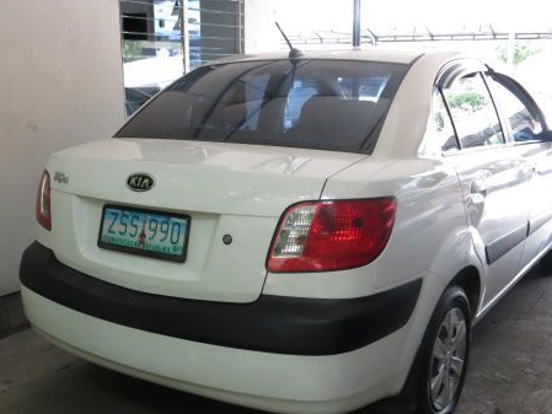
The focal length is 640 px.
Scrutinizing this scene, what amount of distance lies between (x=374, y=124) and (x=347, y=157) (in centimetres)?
24

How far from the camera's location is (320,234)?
190cm

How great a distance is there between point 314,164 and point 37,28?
2252mm

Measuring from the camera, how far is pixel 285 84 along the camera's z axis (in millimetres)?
2663

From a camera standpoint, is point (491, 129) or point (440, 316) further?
point (491, 129)

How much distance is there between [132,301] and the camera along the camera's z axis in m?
2.12

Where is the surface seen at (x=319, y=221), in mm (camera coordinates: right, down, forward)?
(129, 44, 1901)

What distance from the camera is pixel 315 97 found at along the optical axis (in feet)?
8.27

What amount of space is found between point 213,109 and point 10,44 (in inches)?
58.3

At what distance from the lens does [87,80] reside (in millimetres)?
3932

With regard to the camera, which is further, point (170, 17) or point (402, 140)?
point (170, 17)

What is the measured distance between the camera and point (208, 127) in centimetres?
255

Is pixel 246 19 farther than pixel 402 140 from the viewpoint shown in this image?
Yes

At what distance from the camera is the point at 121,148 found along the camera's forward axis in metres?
2.43

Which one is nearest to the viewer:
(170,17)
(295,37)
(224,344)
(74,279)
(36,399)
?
(224,344)

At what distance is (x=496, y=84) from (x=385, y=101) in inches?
51.7

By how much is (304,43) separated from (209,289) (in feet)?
58.5

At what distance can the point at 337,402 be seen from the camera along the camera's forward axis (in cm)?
194

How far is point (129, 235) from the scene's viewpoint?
2170 millimetres

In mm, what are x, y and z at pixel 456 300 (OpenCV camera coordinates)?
(713, 369, 2493)

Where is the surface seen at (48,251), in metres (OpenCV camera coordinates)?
(-0.87, 0.17, 2.47)

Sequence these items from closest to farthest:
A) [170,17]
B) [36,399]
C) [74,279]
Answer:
[74,279] → [36,399] → [170,17]

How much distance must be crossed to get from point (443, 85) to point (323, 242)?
44.4 inches
